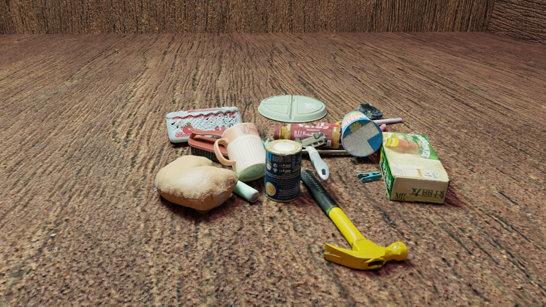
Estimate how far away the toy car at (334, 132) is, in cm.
108.9
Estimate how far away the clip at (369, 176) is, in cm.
89.0
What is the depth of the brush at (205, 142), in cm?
96.7
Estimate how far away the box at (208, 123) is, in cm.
105.3
